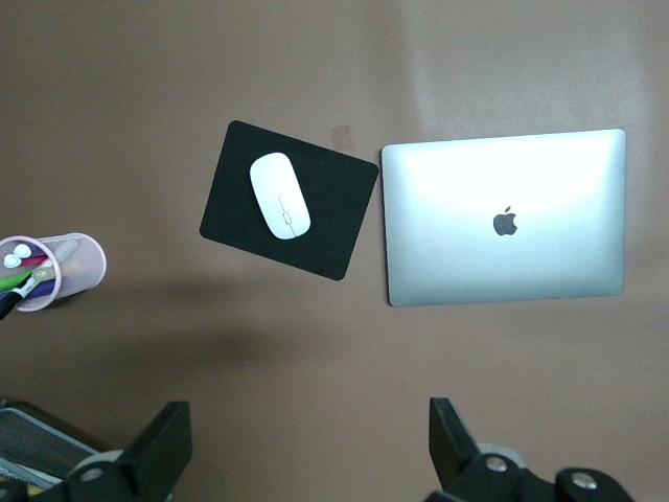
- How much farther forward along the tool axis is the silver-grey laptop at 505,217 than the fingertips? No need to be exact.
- 36 centimetres
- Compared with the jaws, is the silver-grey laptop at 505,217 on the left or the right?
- right
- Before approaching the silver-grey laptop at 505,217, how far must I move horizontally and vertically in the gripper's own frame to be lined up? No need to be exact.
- right 22 centimetres / up 8 centimetres
